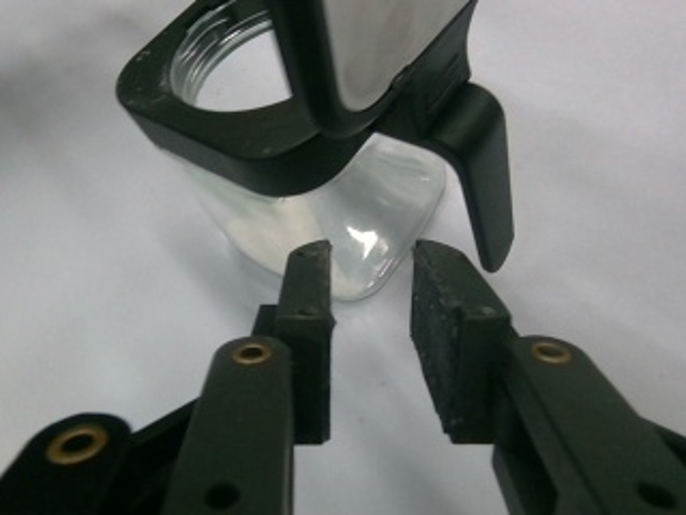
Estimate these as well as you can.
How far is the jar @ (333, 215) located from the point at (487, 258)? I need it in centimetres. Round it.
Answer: 7 centimetres.
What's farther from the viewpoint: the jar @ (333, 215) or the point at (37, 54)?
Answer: The point at (37, 54).
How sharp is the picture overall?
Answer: Slightly soft and grainy
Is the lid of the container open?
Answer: Yes, the lid is flipped open.
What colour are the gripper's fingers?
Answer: The gripper's fingers are black.
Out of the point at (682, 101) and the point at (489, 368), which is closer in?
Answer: The point at (489, 368).
